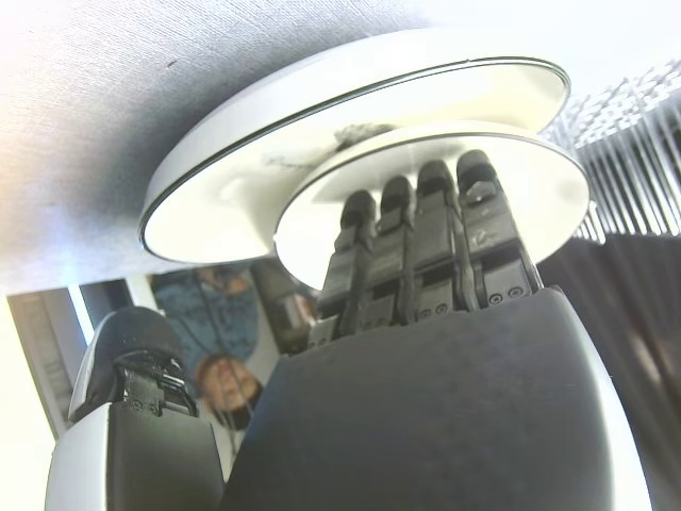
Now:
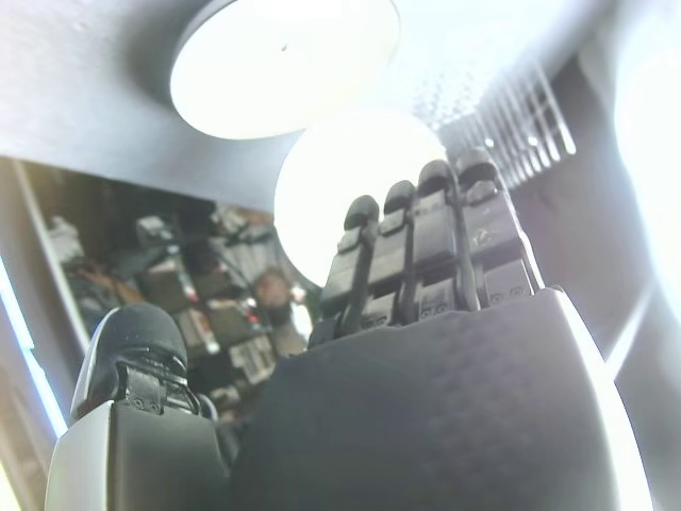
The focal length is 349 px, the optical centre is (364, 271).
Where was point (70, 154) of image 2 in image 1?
[102, 274]
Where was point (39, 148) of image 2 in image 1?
[60, 282]
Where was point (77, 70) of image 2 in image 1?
[46, 235]
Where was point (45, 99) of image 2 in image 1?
[28, 261]
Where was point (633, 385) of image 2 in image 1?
out of view
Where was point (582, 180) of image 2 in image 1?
out of view
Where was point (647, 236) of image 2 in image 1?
out of view
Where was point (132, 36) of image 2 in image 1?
[97, 193]
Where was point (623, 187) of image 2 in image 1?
out of view
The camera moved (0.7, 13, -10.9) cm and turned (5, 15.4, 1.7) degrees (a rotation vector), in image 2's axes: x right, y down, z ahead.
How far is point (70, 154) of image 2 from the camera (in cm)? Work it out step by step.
Match in image 1: (102, 274)
Lens distortion: small
With the camera's turn undone = (102, 274) rotated by (-5, -15.4, -1.7) degrees = (-89, 322)
Parallax in y = 322 - 154 = 168 px
Pixels from centre = 322 - 271 = 51 px
Depth = (focal length × move down - pixels from centre × move ahead) / parallax = (349 × 13 - 51 × (-10.9)) / 168 = (4537 - (-555.9)) / 168 = 5092.9 / 168 = 30.3 cm
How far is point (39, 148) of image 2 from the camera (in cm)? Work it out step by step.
Match in image 1: (60, 282)
Lens distortion: small
With the camera's turn undone = (60, 282) rotated by (-5, -15.4, -1.7) degrees = (-166, 337)
Parallax in x = -166 - 39 = -205 px
Pixels from centre = -166 - 364 = -530 px
Depth = (focal length × move right - pixels from centre × move ahead) / parallax = (349 × 0.7 - (-530) × (-10.9)) / (-205) = (244.3 - 5777) / (-205) = -5532.7 / (-205) = 27.0 cm
